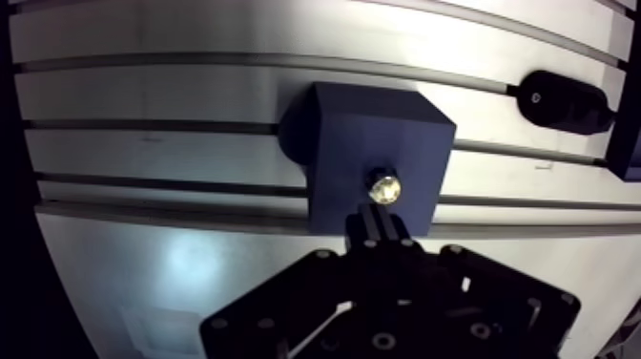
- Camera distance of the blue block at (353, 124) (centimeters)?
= 18.4
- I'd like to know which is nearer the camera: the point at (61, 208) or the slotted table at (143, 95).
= slotted table at (143, 95)
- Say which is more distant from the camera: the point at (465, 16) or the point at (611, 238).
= point at (611, 238)
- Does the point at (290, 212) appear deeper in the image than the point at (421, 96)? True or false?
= true
